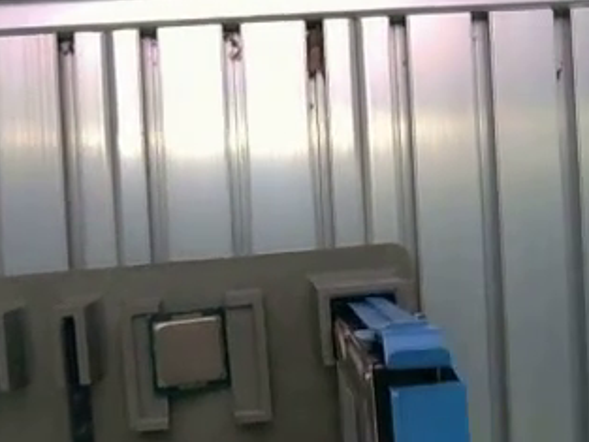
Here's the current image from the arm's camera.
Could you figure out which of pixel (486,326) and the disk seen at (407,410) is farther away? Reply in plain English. Pixel (486,326) is further.
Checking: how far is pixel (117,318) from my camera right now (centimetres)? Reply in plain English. About 34.7 centimeters from the camera.
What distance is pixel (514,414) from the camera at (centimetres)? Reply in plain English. I'd say 36.2 centimeters.
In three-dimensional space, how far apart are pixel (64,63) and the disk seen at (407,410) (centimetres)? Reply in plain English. Best guess: 25.3 centimeters.
